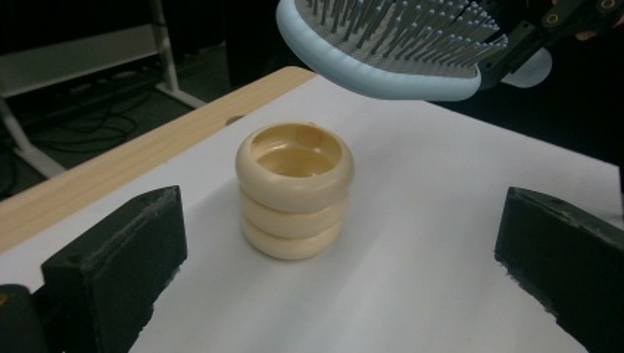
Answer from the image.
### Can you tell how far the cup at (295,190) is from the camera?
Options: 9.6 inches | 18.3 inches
9.6 inches

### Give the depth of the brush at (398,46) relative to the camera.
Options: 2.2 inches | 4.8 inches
4.8 inches

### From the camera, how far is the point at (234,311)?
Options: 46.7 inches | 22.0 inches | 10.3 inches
10.3 inches

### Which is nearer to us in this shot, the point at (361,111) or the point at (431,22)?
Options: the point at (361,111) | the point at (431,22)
the point at (431,22)

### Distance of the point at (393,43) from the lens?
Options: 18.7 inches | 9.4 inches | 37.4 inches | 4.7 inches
4.7 inches

